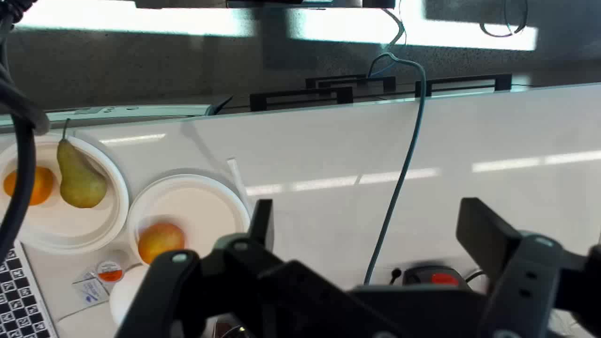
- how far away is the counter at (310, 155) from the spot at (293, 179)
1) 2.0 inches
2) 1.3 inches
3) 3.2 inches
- 1
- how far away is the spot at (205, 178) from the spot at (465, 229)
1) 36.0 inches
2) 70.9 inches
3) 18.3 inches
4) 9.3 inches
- 3
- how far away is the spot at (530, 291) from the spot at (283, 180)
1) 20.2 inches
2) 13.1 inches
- 1
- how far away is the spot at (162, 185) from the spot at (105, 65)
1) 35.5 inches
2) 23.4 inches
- 1
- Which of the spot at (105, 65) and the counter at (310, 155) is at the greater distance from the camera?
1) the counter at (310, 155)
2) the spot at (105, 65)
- 2
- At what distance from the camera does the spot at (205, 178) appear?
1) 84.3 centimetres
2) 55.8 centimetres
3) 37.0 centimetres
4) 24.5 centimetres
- 2
